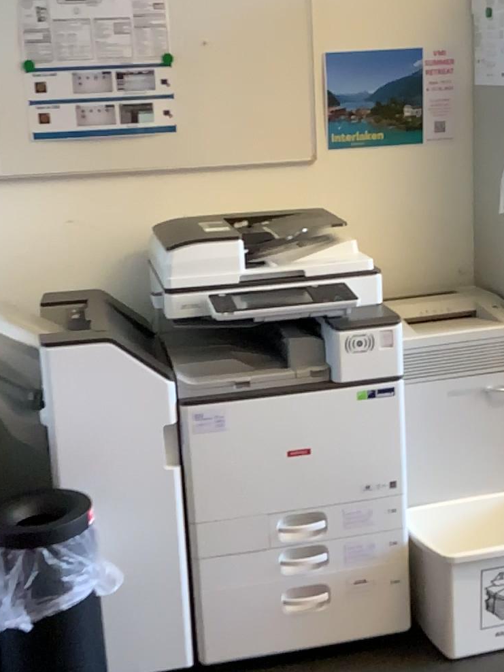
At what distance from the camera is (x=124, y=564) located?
2.78m

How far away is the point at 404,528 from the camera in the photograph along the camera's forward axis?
289 centimetres

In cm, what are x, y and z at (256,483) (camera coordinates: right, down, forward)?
(1, 38, 278)

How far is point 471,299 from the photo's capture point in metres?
3.37

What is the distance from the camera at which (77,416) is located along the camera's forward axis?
2658mm

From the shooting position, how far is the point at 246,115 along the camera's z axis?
324 centimetres

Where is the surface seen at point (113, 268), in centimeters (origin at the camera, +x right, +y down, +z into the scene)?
(-42, -20, 329)

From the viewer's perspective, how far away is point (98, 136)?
3164 mm

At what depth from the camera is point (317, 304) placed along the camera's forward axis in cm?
279

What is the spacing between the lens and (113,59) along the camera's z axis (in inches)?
123

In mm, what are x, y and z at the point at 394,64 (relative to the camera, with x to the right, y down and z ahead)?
(437, -832, 3280)

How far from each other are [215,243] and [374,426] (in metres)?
0.64

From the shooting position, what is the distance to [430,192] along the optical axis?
340 cm
